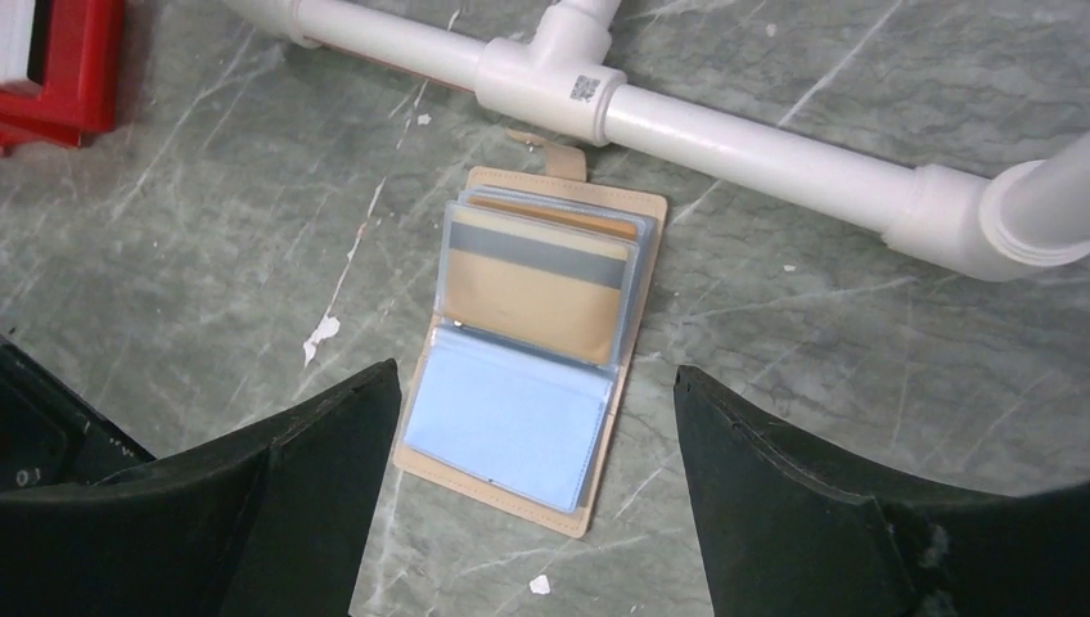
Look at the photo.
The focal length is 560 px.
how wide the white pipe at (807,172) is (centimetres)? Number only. 2.4
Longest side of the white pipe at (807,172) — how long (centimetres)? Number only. 12.0
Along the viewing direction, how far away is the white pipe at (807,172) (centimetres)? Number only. 21.5
